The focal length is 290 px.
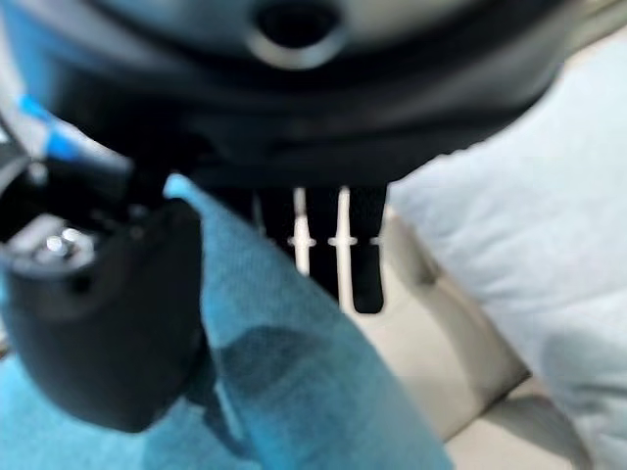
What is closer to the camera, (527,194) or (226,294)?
(226,294)

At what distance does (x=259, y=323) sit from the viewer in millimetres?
100

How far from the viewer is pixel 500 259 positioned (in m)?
0.263

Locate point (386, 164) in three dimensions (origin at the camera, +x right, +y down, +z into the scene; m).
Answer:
(0.017, -0.019, 0.069)

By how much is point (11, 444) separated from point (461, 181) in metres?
0.325

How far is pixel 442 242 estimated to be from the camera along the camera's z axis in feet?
1.003

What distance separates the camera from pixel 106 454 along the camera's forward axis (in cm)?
9.4

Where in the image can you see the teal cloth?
(294,393)

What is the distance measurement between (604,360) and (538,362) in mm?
51

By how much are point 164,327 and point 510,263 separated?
0.906 feet

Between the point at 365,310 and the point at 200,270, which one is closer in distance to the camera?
the point at 200,270

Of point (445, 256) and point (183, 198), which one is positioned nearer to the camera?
point (183, 198)

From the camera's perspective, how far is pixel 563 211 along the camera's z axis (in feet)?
0.794

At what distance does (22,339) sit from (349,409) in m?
0.090

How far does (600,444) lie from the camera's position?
0.222 m

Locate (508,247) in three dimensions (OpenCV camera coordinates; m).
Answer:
(0.169, 0.002, 0.257)

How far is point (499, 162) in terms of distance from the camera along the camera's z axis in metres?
0.269

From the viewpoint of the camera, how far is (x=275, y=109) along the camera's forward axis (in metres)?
0.052
